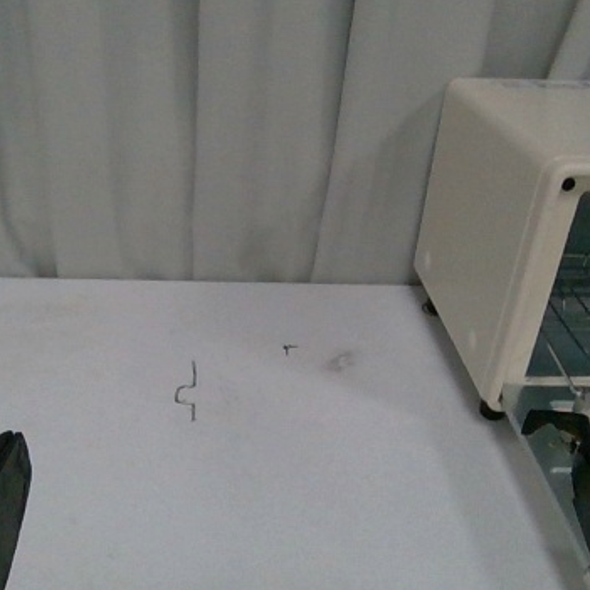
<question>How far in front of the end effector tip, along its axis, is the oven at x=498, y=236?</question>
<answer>Around 0.312 m forward.</answer>
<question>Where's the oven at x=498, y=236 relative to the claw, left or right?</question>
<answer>Right, no doubt.</answer>
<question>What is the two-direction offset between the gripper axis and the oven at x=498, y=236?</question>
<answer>You'd move 0.166 m right and 0.112 m down.</answer>
